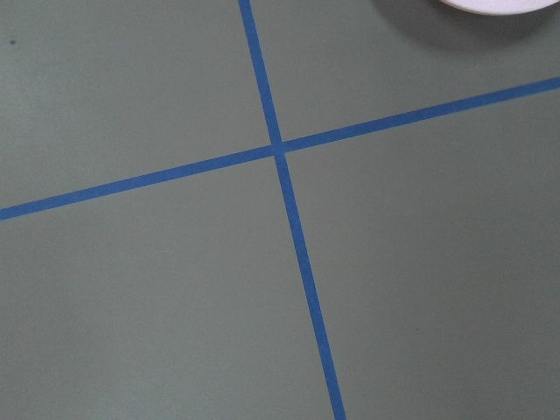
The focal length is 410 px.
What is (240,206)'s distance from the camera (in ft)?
1.233

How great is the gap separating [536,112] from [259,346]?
330 mm

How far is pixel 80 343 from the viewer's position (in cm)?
38.0

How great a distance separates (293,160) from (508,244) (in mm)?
209

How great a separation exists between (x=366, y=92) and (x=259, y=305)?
21.9cm

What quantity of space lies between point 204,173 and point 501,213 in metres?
0.274

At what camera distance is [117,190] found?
38.0cm

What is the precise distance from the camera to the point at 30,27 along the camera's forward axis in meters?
0.385

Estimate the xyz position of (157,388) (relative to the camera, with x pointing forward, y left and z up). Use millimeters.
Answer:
(377, 113, -164)

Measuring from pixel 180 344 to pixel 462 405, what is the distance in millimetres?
263

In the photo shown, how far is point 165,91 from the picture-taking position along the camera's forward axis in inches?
14.93

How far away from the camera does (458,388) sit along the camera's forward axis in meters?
0.367

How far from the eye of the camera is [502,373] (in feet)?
1.198

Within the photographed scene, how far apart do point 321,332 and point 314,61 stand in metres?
0.248

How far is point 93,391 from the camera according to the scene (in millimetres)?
379

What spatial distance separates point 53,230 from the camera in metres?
0.382

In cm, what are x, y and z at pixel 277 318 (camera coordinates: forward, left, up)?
(37.3, 0.2, -9.8)

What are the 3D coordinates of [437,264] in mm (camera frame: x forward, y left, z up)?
(369, -143, -48)
